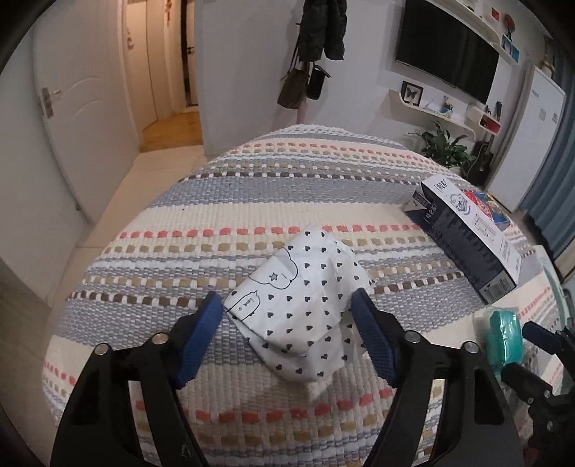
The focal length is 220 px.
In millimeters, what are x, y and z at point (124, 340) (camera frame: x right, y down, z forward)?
(-110, 69, 107)

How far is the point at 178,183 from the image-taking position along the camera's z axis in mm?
206

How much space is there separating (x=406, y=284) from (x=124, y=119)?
225.0 cm

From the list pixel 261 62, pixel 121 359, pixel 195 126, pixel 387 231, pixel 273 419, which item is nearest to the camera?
pixel 121 359

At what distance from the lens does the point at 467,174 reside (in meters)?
1.689

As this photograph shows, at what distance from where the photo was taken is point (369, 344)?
0.311 feet

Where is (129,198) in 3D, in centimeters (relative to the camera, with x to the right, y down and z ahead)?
(-117.5, -29.8, 132.7)

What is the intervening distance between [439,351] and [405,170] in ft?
0.845

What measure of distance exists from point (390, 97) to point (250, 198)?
171.1 centimetres

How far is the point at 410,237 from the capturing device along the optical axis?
187mm

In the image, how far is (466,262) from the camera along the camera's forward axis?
155 mm

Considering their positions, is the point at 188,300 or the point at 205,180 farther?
the point at 205,180

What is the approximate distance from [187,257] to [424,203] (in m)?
0.210

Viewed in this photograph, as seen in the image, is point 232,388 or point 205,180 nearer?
point 232,388

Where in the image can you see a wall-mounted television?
(447,54)

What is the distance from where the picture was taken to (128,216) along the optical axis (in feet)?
3.978

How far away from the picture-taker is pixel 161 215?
176 mm

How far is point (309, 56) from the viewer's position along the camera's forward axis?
0.804 m

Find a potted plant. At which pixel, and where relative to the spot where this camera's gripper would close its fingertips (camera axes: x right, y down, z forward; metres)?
(444, 144), offset (1.223, -0.767, 1.158)
